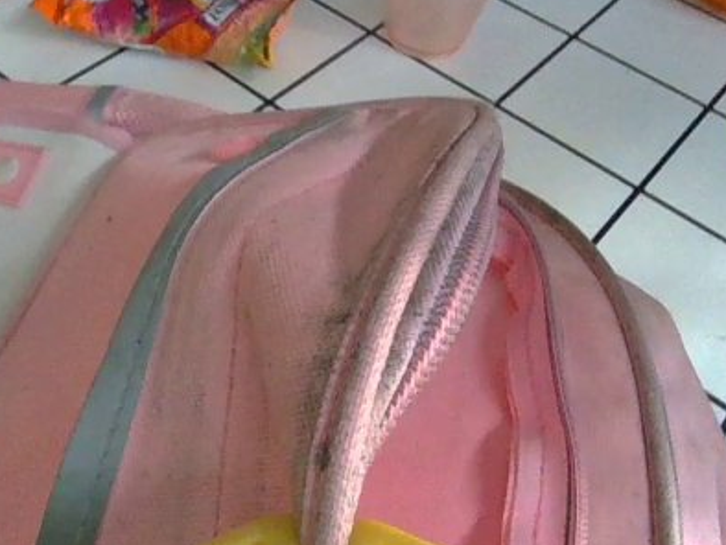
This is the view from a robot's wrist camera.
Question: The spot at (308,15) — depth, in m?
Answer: 0.500 meters

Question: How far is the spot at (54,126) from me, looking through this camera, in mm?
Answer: 272 millimeters

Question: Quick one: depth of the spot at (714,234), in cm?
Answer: 42.7 centimeters

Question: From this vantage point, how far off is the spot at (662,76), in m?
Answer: 0.506 meters

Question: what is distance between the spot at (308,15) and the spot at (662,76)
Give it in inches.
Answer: 9.5 inches

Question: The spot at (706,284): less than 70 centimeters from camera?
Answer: yes

